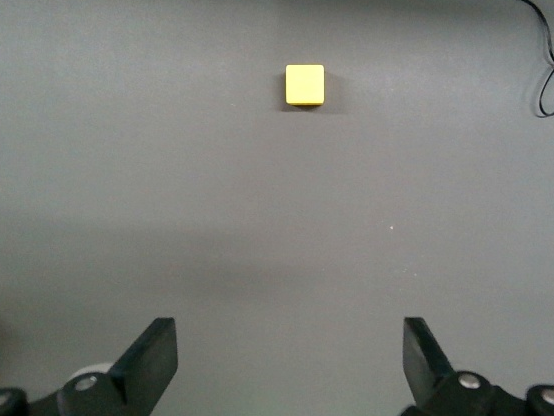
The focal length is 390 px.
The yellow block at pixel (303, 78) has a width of 1.9 inches.
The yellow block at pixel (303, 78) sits 20.1 inches from the camera.
